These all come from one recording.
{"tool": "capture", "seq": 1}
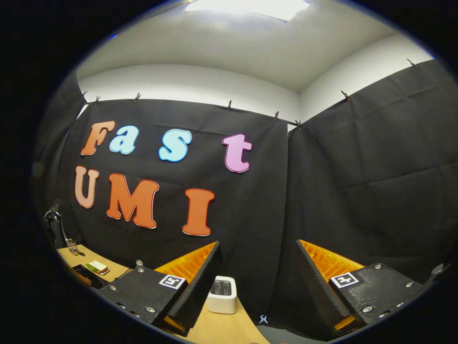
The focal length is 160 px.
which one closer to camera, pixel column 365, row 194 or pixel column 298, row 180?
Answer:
pixel column 365, row 194
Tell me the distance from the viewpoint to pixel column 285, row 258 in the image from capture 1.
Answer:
697 millimetres
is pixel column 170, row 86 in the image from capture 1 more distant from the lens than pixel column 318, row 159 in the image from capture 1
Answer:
yes
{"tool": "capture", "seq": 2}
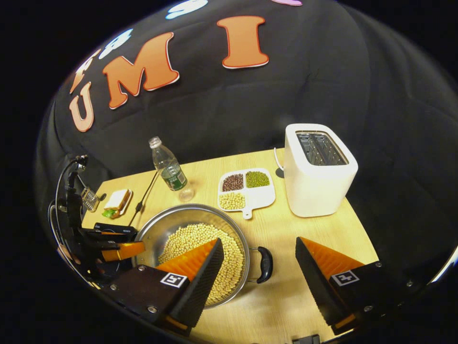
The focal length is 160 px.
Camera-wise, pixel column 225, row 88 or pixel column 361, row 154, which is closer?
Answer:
pixel column 225, row 88
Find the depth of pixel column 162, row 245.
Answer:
339 millimetres
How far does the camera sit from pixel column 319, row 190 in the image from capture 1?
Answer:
669 millimetres
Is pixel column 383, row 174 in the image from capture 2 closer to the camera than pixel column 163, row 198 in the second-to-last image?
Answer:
yes
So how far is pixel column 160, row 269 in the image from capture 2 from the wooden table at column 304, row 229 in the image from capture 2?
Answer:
324 millimetres
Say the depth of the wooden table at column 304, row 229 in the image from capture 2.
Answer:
301 millimetres
